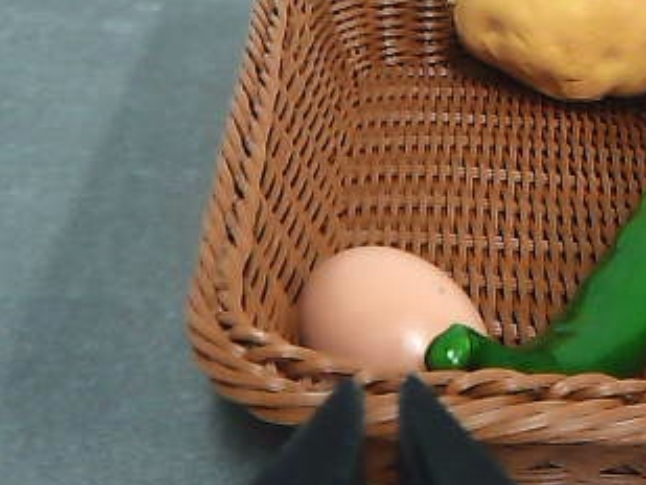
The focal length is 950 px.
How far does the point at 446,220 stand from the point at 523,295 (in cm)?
4.5

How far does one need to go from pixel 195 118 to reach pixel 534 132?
5.70 inches

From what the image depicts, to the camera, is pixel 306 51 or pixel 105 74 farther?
pixel 105 74

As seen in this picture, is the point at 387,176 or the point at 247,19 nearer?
the point at 387,176

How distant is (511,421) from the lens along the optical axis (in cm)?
19.8

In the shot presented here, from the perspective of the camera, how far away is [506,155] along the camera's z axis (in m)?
0.37

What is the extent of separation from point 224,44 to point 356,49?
0.08 metres

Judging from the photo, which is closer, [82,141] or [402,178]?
[402,178]

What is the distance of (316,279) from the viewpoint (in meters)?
0.26

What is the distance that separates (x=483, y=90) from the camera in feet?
1.37

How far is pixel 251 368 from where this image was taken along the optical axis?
0.670ft

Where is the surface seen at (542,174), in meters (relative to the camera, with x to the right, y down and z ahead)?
(0.085, -0.026, 0.363)

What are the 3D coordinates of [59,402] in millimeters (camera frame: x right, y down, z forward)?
(-74, 45, 279)

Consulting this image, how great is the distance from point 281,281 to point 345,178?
0.10 m

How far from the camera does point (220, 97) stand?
1.397ft

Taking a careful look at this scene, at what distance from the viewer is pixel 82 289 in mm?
318

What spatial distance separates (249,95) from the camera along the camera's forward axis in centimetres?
30.1

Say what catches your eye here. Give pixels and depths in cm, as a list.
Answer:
- orange-yellow rounded fruit (563,17): 36.7 cm
- wicker basket (323,93): 37.0 cm
- pale egg (387,312): 24.2 cm
- green pepper (638,279): 27.0 cm
